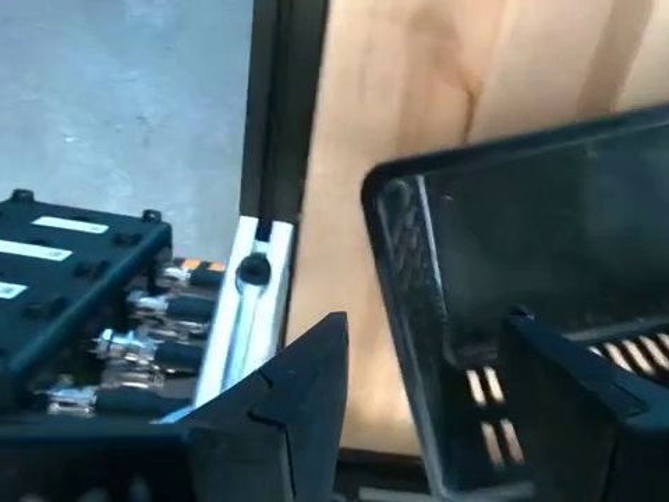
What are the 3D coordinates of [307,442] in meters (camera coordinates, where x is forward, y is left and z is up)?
(0.068, 0.004, -0.028)

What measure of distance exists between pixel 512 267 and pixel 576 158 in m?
0.045

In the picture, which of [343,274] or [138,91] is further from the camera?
[138,91]

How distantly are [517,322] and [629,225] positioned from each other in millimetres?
96

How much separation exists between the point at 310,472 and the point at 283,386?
1.5 cm

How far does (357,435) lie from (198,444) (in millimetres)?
184

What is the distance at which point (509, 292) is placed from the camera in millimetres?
170

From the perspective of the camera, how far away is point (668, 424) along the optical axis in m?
0.054

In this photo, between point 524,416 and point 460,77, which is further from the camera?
point 460,77

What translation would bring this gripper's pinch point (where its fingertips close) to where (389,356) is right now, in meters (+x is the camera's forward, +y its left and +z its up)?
(0.081, -0.001, -0.025)

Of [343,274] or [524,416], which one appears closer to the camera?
[524,416]

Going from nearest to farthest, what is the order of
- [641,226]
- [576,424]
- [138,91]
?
1. [576,424]
2. [641,226]
3. [138,91]

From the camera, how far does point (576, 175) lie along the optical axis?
0.150 meters

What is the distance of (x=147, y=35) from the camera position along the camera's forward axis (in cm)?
81.6

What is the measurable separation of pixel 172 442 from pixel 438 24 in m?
0.136

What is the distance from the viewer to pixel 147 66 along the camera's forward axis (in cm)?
83.2

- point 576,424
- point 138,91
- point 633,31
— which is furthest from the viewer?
point 138,91

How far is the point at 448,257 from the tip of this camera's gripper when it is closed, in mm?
65

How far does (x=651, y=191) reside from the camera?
0.150 meters

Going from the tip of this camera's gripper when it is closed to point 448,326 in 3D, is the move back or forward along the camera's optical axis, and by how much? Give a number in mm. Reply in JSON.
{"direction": "forward", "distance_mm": 72}

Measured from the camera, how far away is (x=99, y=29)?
32.56 inches

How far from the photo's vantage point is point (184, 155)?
0.876 metres

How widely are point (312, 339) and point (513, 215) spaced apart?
4.01 inches

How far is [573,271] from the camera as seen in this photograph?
0.165m

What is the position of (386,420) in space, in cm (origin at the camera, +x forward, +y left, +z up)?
(20.1, -2.4, -7.6)

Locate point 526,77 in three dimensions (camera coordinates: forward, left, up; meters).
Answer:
(0.138, -0.061, 0.055)

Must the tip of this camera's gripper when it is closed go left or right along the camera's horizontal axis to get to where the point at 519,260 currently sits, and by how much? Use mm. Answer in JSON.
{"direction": "right", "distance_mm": 47}
